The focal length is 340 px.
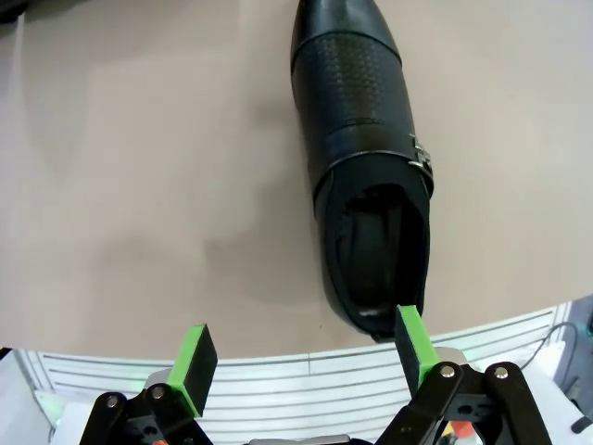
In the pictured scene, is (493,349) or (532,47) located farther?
(493,349)

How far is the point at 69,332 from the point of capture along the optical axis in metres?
0.283

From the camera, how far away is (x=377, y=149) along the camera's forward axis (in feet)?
0.578

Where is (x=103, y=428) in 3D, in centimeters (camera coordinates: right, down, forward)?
(-6.0, 6.2, 7.8)

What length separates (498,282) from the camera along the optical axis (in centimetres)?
31.1

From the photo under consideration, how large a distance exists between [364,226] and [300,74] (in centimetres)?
11.1

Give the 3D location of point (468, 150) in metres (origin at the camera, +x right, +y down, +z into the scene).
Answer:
(0.154, -0.070, 0.273)

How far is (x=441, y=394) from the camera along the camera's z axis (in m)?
0.082

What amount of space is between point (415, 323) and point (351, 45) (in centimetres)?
17.4

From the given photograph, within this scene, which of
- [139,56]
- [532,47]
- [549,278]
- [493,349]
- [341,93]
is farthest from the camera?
[493,349]

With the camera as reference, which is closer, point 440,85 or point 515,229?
point 440,85

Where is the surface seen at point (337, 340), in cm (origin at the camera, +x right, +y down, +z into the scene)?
(3.8, 10.8, 30.8)

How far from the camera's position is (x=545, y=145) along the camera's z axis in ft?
0.911

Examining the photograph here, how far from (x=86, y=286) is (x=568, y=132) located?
0.526m

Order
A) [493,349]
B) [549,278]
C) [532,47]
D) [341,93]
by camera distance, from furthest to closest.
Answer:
[493,349] → [549,278] → [532,47] → [341,93]

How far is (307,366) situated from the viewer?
0.475 m

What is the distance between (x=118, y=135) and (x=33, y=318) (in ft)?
0.741

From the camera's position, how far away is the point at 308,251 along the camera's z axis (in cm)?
28.2

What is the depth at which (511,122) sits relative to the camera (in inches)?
10.60

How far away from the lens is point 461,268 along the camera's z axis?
301 mm

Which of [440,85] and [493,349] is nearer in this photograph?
[440,85]

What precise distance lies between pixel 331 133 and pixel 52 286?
298mm

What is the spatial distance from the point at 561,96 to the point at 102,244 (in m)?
0.488
